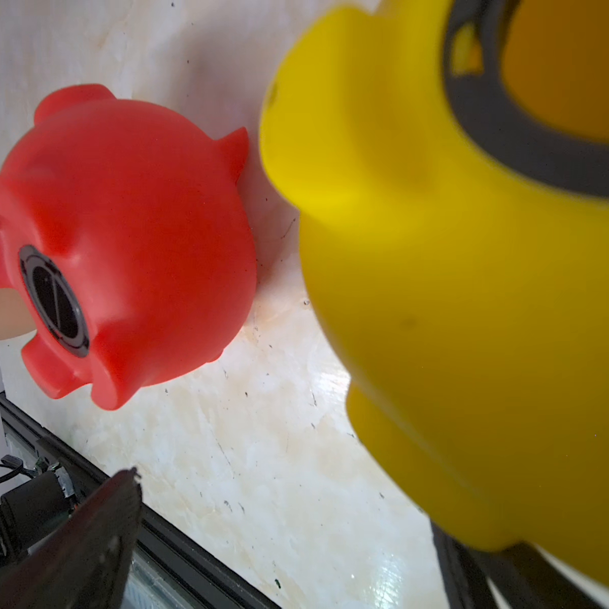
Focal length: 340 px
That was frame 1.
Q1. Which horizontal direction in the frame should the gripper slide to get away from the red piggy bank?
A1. right

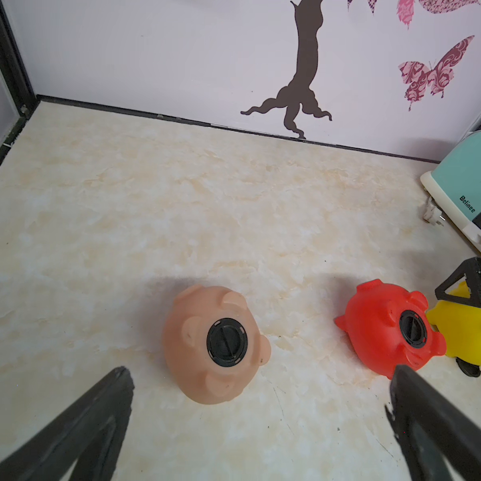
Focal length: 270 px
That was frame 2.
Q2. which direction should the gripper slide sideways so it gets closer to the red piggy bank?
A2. right

